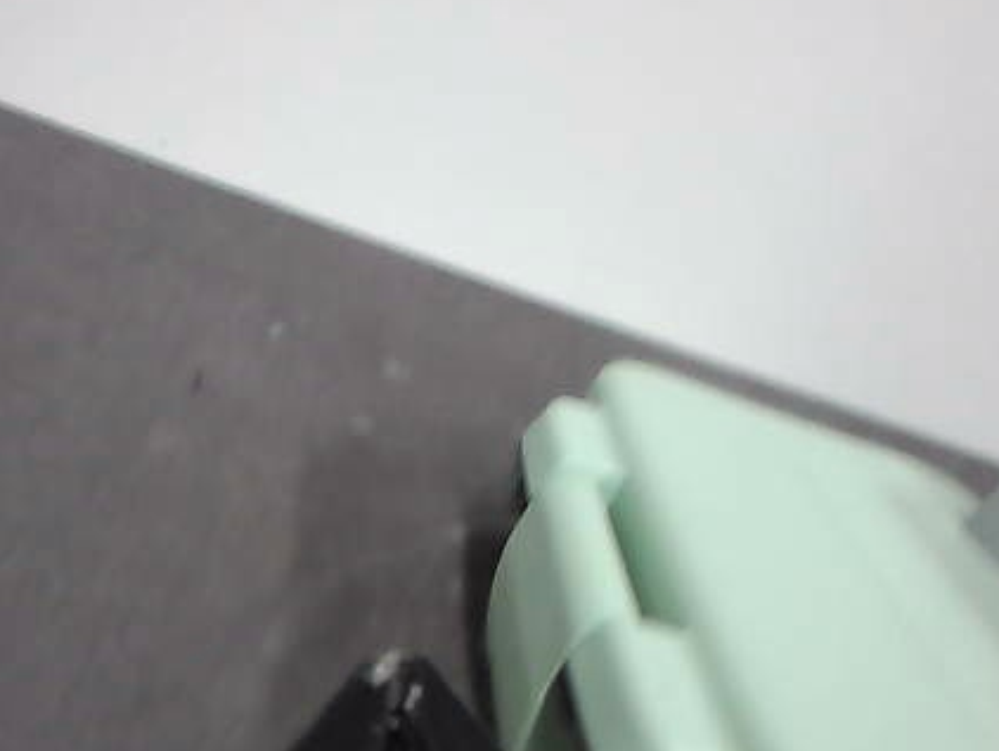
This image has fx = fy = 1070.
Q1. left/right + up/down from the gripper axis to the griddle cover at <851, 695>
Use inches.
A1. right: 4.2 inches, down: 3.0 inches

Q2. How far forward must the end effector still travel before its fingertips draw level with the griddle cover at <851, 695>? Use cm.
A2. 11.5 centimeters

